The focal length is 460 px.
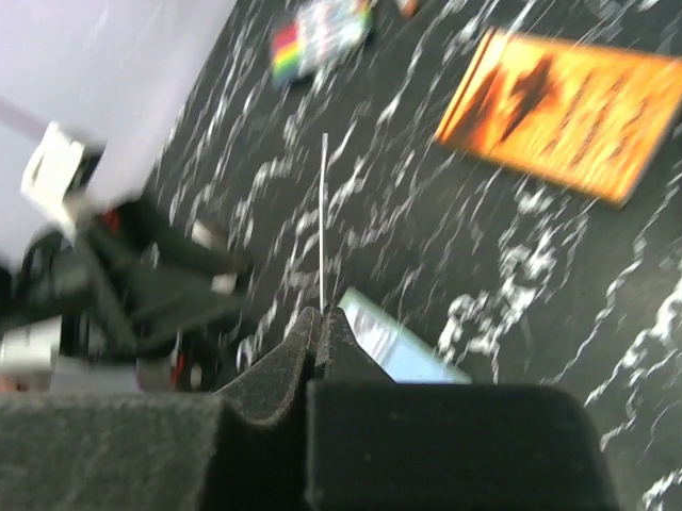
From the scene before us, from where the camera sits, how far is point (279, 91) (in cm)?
61.6

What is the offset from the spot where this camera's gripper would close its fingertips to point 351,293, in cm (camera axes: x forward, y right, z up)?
(33.2, 1.7, -2.0)

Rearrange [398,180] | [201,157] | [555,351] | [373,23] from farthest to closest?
[201,157]
[373,23]
[398,180]
[555,351]

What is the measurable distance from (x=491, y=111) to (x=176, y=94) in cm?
57.0

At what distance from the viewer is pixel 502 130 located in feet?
1.318

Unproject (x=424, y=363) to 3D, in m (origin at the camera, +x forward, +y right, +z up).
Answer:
(0.407, 0.074, -0.096)

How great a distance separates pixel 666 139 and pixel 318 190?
0.336m

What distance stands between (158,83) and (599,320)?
0.718 meters

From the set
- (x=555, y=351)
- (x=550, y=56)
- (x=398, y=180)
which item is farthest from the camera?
(x=398, y=180)

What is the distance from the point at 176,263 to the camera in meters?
0.432

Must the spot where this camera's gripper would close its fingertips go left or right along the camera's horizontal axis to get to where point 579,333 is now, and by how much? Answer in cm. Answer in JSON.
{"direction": "right", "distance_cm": 19.0}

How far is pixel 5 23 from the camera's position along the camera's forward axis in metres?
0.591

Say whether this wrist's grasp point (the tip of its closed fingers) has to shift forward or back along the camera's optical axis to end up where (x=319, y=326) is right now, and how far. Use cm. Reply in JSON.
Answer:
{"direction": "back", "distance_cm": 2.5}

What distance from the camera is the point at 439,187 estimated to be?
44.8 cm

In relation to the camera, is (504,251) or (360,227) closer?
(504,251)

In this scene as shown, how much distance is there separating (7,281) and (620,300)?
0.453m

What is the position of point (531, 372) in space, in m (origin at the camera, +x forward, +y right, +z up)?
(0.366, 0.152, -0.093)

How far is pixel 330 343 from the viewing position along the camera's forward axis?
0.107 m

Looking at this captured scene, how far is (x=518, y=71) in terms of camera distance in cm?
40.4

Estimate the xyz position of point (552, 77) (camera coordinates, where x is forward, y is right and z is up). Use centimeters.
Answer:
(38.5, 17.8, 15.0)

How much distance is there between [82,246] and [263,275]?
0.847ft

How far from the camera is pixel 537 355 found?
1.200 feet

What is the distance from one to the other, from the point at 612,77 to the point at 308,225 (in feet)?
1.064

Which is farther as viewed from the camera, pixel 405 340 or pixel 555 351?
pixel 405 340

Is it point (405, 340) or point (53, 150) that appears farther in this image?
point (405, 340)

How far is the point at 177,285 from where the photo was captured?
0.342 meters

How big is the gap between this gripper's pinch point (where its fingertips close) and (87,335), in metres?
0.286
